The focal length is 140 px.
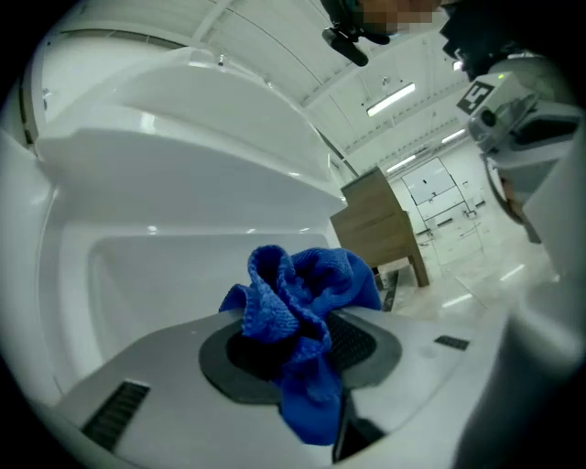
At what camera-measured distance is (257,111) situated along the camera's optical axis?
3.05 inches

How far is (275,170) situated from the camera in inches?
3.90

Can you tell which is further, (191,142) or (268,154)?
(268,154)

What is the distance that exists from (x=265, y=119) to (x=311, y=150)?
0.058m

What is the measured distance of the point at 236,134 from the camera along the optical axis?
0.077 meters

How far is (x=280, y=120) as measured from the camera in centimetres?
9.2

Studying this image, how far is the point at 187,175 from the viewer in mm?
65

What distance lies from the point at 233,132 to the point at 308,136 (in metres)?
0.072

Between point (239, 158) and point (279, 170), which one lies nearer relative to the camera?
point (239, 158)

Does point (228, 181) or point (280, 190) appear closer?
point (228, 181)

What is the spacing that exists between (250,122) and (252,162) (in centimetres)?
3.0

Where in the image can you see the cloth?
(298, 310)

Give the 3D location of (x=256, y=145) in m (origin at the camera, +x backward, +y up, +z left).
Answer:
(-0.090, 0.065, 0.028)

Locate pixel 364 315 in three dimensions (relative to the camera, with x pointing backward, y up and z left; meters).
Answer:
(-0.072, -0.051, -0.043)

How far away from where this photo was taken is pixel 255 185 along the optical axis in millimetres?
97

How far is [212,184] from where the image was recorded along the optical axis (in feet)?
0.256

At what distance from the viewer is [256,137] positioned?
8.7 centimetres

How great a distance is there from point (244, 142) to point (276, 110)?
0.038m
